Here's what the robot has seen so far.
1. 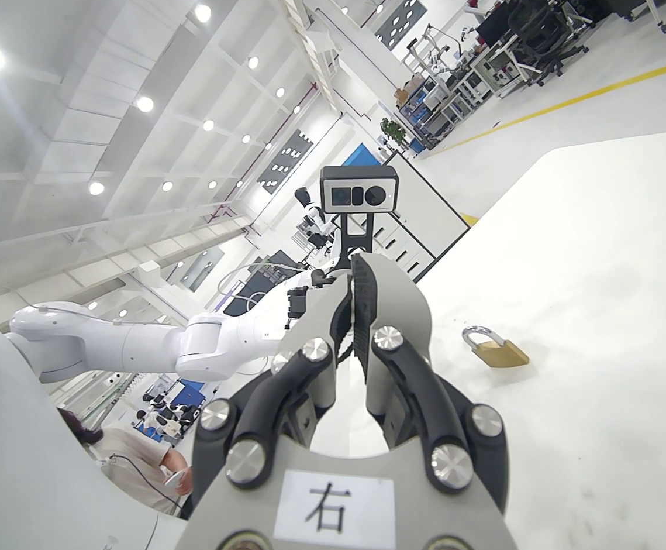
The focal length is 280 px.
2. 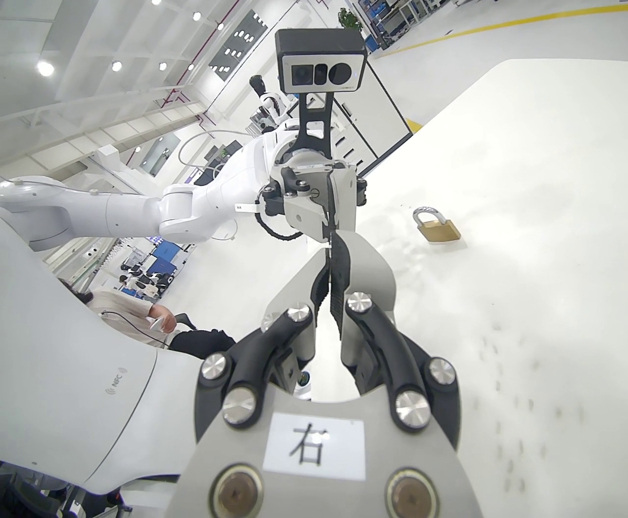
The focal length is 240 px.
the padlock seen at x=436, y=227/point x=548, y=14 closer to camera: the padlock seen at x=436, y=227
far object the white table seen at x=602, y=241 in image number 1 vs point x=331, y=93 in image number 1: point x=331, y=93 in image number 1
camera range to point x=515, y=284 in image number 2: 216 millimetres
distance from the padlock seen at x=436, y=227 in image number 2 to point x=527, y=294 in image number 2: 119 millimetres
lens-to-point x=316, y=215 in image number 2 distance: 163 millimetres
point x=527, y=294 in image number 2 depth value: 204 millimetres
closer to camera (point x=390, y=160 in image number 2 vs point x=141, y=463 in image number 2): point x=141, y=463 in image number 2
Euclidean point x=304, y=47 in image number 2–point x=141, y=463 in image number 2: 518 millimetres
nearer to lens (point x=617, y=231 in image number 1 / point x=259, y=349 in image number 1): point x=617, y=231 in image number 1
